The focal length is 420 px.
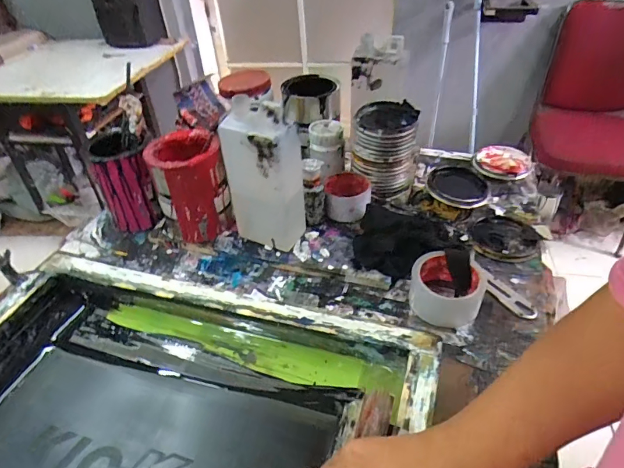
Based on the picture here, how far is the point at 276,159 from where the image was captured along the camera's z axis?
0.546m

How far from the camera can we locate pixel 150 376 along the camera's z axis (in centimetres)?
51.2

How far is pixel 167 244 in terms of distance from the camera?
0.692m

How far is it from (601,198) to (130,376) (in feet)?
6.458

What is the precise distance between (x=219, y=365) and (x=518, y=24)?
74.02 inches

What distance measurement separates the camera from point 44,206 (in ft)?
5.850

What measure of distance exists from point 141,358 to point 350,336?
0.264 m

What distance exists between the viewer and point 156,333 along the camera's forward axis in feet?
1.835

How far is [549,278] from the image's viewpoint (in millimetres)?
694

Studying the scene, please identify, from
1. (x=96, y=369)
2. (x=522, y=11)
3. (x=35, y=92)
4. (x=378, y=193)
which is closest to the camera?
(x=96, y=369)

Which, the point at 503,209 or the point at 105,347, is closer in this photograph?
the point at 105,347

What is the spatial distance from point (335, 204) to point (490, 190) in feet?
0.961

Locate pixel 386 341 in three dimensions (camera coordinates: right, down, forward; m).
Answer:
(0.085, 0.123, 0.483)

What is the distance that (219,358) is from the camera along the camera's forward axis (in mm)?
525

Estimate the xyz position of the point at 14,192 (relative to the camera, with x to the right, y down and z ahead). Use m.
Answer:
(-1.482, -0.207, 2.110)

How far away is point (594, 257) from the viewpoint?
5.731 feet

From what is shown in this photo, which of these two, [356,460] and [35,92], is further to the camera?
[35,92]

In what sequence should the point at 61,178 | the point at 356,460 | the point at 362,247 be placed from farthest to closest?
the point at 61,178 > the point at 362,247 > the point at 356,460

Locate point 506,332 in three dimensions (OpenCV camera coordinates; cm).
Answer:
(24.8, 12.5, 53.9)

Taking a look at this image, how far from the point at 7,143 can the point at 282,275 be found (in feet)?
5.124

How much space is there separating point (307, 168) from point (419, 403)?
0.362 metres

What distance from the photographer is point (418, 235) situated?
0.665 m

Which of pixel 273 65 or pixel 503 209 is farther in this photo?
pixel 273 65
